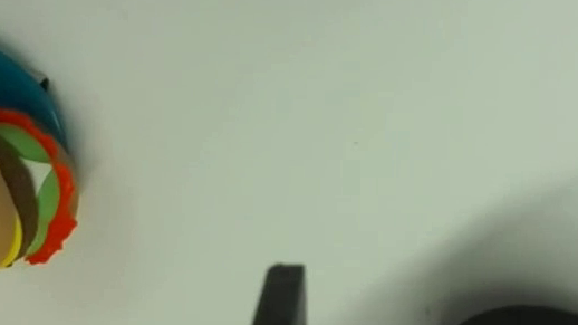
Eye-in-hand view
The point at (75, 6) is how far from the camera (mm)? 375
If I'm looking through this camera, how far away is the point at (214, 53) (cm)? 36.7
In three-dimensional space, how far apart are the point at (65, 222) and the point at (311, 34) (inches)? 5.6
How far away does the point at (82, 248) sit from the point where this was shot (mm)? 429
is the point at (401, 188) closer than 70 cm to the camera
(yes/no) yes
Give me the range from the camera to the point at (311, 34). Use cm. 35.3
